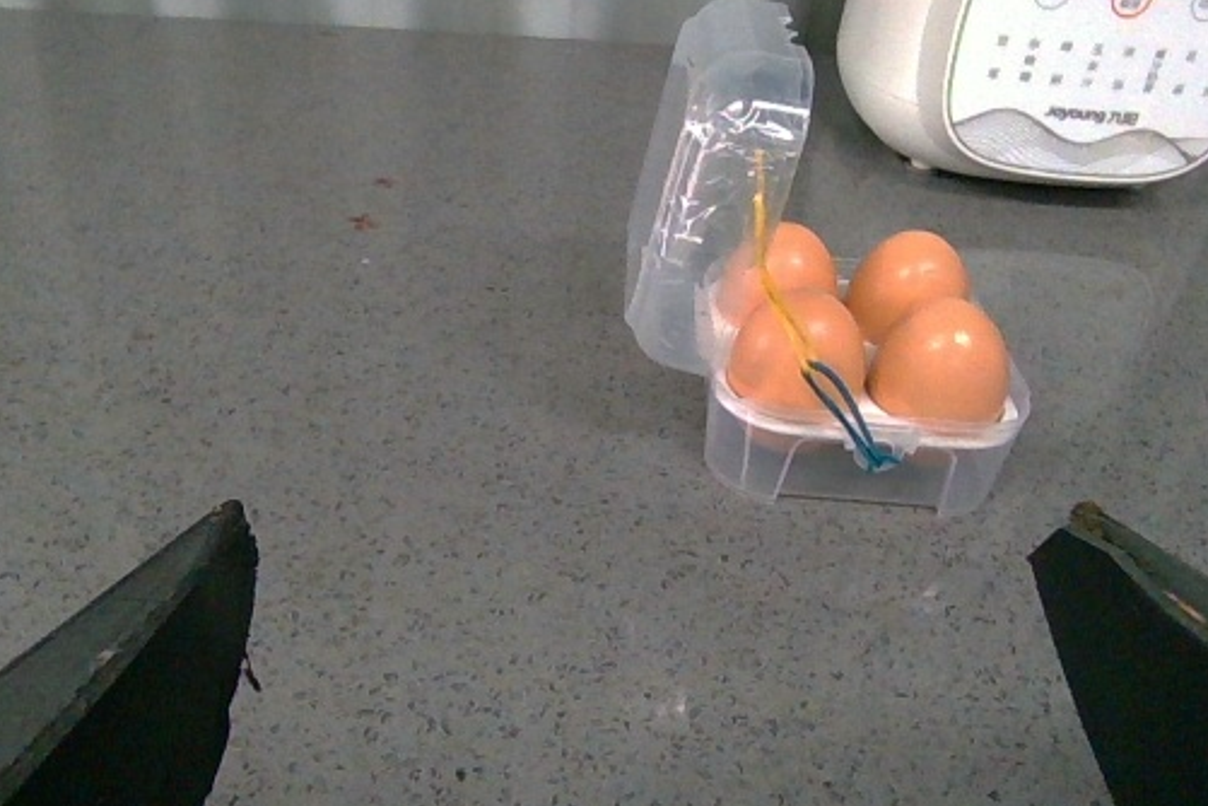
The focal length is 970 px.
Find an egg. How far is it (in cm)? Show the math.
Location: (939, 368)
Endpoints: (874, 359), (1009, 359)
Size in the image = 1009 - 874 = 135 px
Actual size ≈ 4.0 cm
Depth = focal length · actual size / size in the image = 970 · 4.0 / 135 = 28.7 cm
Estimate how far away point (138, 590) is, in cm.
8.3
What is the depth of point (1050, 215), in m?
0.52
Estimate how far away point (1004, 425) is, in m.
0.30
